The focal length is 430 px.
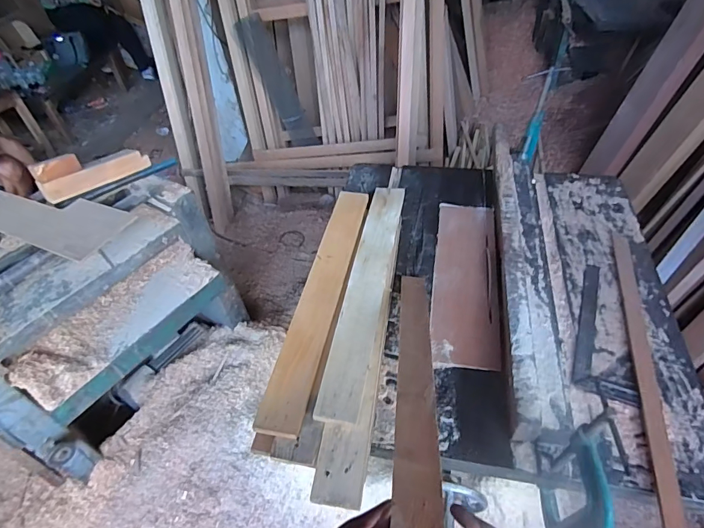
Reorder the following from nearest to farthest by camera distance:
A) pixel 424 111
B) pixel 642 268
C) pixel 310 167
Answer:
pixel 642 268 < pixel 424 111 < pixel 310 167

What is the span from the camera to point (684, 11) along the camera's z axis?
64.23 inches

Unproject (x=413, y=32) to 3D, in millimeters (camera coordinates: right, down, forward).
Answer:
(228, -864, 1597)

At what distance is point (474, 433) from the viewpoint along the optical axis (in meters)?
0.702

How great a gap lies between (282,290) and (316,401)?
1.195 metres

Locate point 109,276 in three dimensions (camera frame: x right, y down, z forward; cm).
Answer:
(-60.8, 3.0, 107.0)

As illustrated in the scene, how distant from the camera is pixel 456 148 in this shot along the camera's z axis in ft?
7.658

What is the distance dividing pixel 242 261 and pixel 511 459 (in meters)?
1.527

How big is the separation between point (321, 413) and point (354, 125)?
183.8 cm

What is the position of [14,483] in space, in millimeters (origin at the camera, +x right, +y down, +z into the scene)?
(-1163, 758, 1472)

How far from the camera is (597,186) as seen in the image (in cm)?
114.0

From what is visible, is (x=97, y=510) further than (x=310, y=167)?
No

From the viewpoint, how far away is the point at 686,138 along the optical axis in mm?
1618

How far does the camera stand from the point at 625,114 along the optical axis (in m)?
1.854

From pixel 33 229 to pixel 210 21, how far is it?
1.723 m

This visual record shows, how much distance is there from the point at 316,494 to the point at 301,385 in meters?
0.168

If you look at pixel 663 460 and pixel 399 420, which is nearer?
pixel 399 420

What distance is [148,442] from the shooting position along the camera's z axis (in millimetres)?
1310

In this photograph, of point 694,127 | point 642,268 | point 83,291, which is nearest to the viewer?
point 642,268

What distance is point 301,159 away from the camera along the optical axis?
230.5cm

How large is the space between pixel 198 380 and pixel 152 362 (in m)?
0.221

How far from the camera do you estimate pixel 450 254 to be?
98.5 cm

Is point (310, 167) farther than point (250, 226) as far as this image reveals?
Yes
